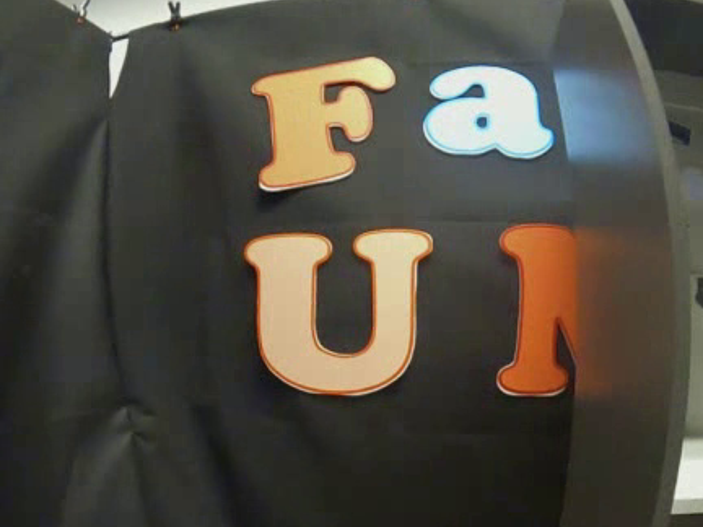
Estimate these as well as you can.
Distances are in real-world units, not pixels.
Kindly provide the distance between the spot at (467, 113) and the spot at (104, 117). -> 767 millimetres
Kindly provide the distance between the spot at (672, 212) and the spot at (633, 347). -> 171 millimetres
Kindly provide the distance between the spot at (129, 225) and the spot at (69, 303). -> 209 millimetres
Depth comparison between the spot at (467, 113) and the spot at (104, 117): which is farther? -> the spot at (104, 117)
